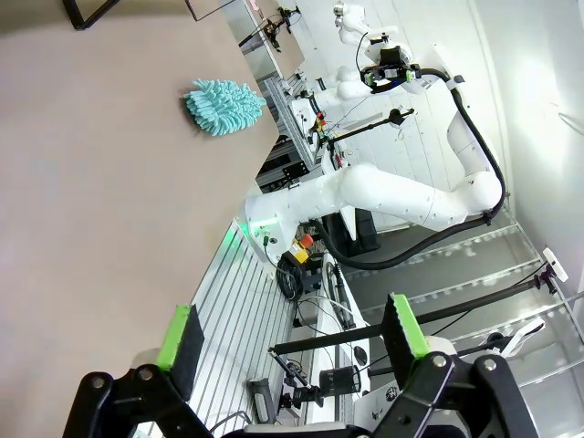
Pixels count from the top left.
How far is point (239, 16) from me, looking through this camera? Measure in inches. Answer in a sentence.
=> The estimated depth of point (239, 16) from the camera is 67.4 inches.
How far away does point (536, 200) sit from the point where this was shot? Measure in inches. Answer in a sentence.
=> Looking through the camera, point (536, 200) is about 119.2 inches away.
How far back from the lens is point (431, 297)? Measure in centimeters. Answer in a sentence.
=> From the lens, point (431, 297) is about 337.3 centimeters away.
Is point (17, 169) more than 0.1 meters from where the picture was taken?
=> yes
